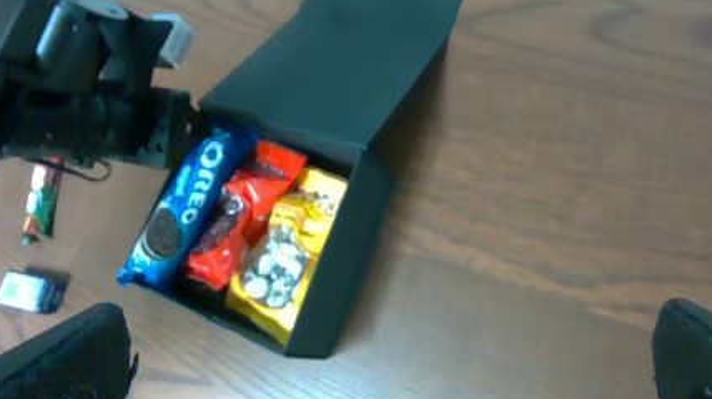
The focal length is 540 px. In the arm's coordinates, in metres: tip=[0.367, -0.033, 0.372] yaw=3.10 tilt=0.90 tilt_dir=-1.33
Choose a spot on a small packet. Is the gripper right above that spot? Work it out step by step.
Small packet: pixel (268, 286)
Where the gripper would land: (549, 378)
Gap right in the image ≈ -0.228 m
Gap up in the image ≈ 0.075 m
Image right, in the arm's axes = (cos(yaw), sin(yaw)) = (cos(3.10), sin(3.10)) = (-0.999, 0.042)
Image up, in the arm's axes = (-sin(yaw), cos(yaw)) = (-0.042, -0.999)
Move = gap right × image right + gap up × image up = -0.228 × (-0.999, 0.042) + 0.075 × (-0.042, -0.999) = (0.225, -0.085) m
New position = tip + move = (0.367, -0.033) + (0.225, -0.085) = (0.592, -0.118) m
Length of the move = √(0.225² + (-0.085)²) = 0.241 m
Lined up (within 0.02 m)? 0.241 ≥ 0.02, so no
